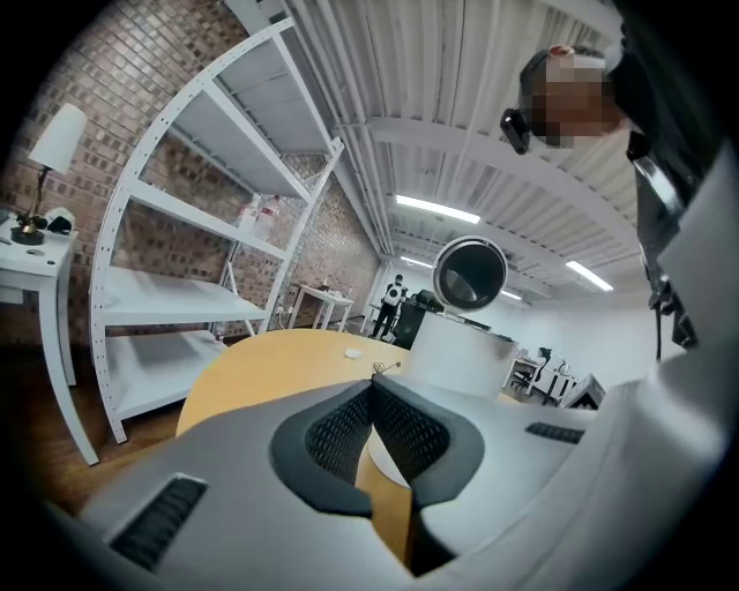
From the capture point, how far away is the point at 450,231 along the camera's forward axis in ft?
11.527

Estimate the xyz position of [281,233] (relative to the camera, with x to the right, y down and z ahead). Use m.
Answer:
(-0.946, -0.623, 1.662)

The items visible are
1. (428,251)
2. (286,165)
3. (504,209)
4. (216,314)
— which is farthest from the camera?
(428,251)

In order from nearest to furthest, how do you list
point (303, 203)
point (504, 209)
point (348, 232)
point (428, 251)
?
1. point (303, 203)
2. point (504, 209)
3. point (348, 232)
4. point (428, 251)

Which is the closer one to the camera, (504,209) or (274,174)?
(274,174)

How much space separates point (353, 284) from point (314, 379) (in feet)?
13.282

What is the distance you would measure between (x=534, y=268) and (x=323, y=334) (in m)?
4.833

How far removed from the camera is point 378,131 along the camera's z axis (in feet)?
4.768

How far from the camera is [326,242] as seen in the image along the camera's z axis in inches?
99.72

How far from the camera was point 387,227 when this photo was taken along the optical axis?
3674 mm

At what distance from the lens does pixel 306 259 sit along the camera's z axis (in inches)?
87.96

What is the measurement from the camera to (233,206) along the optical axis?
105.5 cm

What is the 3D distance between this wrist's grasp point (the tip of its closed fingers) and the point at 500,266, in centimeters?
25.6

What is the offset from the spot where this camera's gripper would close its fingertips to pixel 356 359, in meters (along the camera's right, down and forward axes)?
(-0.056, 0.157, 0.420)

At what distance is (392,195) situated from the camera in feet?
10.107

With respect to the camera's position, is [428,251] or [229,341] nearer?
[229,341]

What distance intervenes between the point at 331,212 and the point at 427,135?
5.194ft

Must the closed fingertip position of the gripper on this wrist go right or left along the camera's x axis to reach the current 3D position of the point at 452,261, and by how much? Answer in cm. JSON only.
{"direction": "right", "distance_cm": 12.2}

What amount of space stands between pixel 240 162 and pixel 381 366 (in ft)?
4.198

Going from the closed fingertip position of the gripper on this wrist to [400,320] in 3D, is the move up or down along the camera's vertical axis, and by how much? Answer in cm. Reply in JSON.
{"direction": "down", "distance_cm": 24.1}

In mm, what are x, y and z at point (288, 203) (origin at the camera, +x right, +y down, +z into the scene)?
(-855, -918, 1581)

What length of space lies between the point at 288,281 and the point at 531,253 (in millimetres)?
4049

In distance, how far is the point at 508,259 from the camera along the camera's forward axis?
11.341 feet

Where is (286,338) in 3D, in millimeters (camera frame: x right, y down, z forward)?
(-263, 143, 505)

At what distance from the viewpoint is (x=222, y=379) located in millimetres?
242

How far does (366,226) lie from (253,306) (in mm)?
3178

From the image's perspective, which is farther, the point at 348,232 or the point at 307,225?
the point at 348,232
